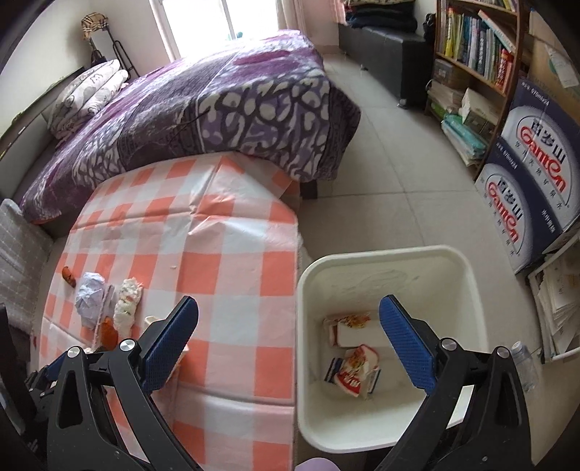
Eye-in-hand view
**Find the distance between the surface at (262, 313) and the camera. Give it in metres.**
about 0.231 metres

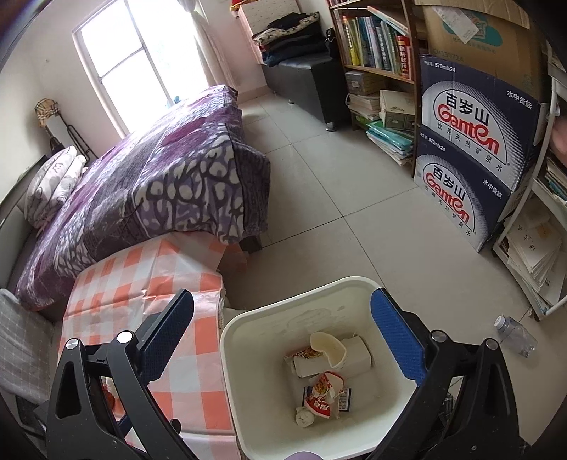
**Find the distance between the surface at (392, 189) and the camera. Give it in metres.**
about 0.706 metres

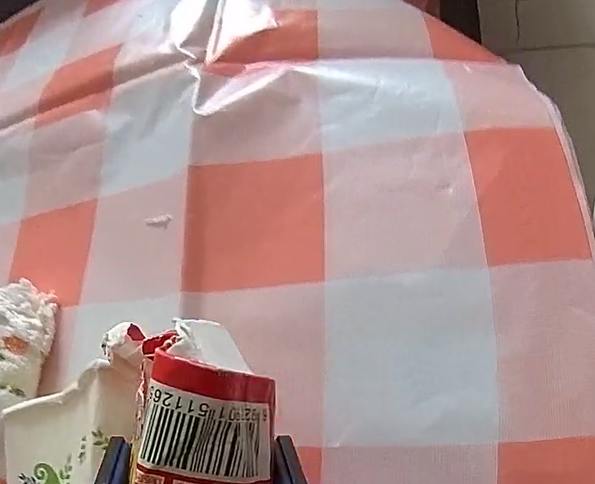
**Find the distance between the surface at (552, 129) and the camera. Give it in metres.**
about 0.180 metres

